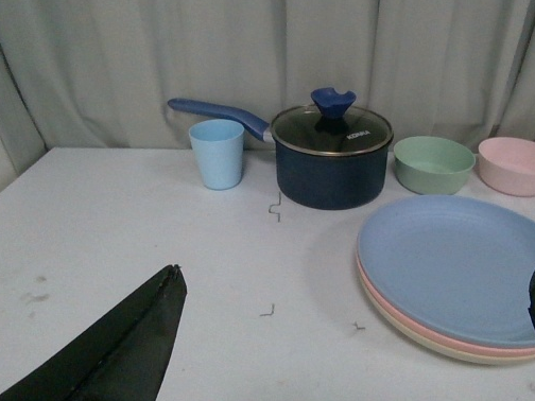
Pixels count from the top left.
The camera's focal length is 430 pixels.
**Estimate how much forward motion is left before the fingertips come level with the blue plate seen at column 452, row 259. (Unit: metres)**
0.291 m.

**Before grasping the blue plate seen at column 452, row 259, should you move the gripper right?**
Yes

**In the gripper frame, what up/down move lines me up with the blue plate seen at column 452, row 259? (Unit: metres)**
0.247 m down.

